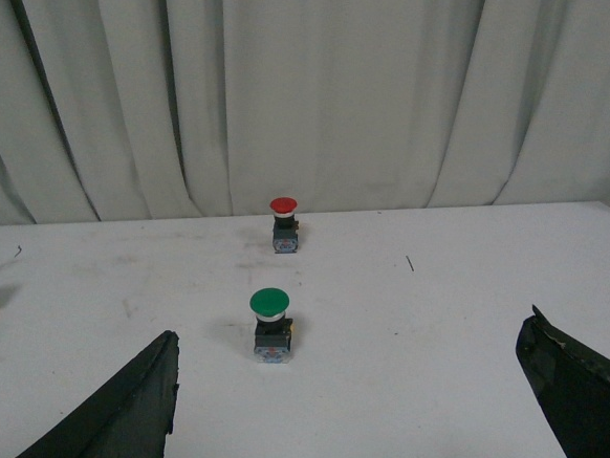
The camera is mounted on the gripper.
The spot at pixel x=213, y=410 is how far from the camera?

approx. 14.9 in

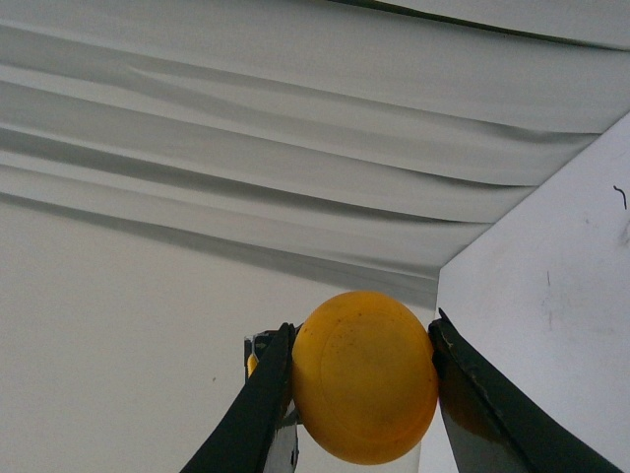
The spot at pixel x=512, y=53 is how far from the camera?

approx. 13.1 in

